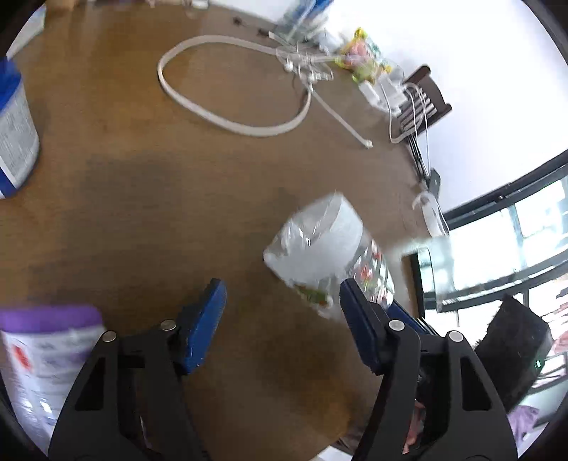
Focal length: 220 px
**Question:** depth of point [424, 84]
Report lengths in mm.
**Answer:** The camera is 594 millimetres from point [424, 84].

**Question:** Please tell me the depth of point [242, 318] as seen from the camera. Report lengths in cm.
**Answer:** That's 14.0 centimetres.

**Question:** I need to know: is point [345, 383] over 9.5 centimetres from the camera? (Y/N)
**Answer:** Y.

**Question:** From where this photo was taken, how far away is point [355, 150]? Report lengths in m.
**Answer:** 0.316 metres or so.

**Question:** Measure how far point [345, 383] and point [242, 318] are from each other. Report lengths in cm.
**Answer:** My estimate is 12.9 centimetres.

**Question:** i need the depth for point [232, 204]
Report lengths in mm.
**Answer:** Maybe 166 millimetres.

